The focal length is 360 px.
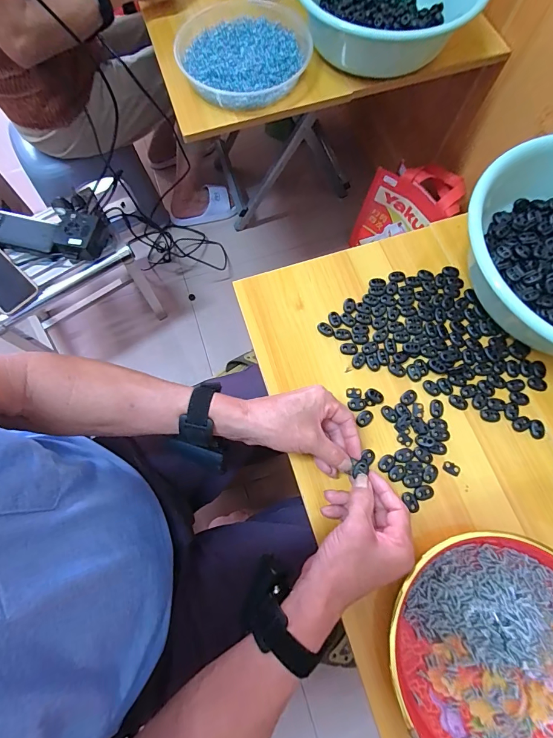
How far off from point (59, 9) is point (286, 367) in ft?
2.00

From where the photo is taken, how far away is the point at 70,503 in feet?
0.98

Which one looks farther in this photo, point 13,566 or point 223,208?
point 223,208

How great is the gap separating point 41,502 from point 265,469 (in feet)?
2.12

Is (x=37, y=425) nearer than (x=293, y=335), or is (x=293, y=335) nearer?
(x=37, y=425)

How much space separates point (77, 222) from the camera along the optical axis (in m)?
0.63

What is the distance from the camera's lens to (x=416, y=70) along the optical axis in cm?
58.6

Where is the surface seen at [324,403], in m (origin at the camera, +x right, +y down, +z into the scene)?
(0.047, 0.034, 0.386)

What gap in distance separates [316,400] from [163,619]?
0.912 feet

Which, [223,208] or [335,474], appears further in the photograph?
[223,208]

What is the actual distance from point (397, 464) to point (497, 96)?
67.6 cm

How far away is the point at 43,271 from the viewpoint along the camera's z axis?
653 millimetres

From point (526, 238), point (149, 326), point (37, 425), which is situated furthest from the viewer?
point (149, 326)

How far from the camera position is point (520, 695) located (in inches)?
14.81

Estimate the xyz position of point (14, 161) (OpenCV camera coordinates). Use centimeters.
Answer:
(-92.2, -73.0, 117.9)

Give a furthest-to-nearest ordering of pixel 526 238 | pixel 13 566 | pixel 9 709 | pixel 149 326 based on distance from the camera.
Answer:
pixel 149 326, pixel 526 238, pixel 13 566, pixel 9 709

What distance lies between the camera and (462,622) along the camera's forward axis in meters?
0.39

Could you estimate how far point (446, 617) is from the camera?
15.22 inches

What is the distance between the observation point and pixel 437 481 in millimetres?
435

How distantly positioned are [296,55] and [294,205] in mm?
680

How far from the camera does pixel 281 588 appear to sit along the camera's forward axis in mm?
371

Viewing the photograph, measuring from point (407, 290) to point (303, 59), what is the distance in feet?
1.33

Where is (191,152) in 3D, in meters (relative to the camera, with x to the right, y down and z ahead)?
(-0.208, -0.522, 0.839)
